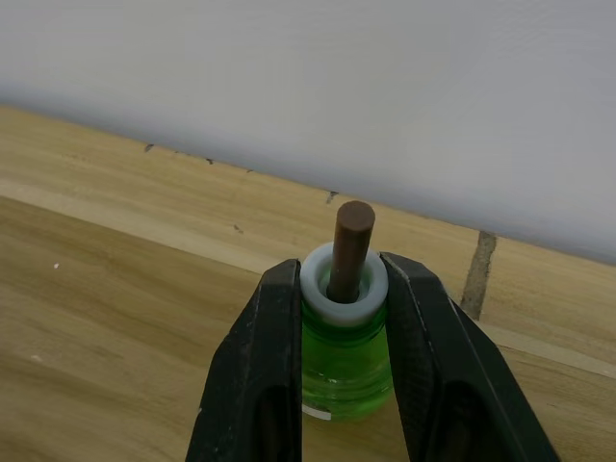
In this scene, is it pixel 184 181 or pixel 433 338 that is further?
pixel 184 181

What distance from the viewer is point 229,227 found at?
0.199m

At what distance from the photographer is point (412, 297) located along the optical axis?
0.074 m

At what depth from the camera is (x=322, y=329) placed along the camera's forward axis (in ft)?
0.284

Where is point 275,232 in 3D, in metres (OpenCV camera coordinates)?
(-0.017, 0.001, 0.198)

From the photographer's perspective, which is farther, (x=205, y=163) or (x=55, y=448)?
(x=205, y=163)

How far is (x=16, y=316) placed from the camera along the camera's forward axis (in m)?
0.167

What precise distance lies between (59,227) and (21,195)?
0.034 metres

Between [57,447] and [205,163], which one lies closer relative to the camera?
[57,447]

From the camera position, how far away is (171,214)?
20.3 centimetres

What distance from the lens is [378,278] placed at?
8.5 cm

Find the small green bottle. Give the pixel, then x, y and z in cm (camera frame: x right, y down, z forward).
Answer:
[345,359], at (0.9, 3.2, 9.4)

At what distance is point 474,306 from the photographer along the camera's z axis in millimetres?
168

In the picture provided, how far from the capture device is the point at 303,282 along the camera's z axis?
0.087 metres

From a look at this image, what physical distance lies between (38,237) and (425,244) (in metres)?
0.199

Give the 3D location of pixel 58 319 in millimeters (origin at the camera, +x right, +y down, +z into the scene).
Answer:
(-112, 39, 167)

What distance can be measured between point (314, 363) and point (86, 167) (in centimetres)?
19.4

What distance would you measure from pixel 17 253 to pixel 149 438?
0.381 ft
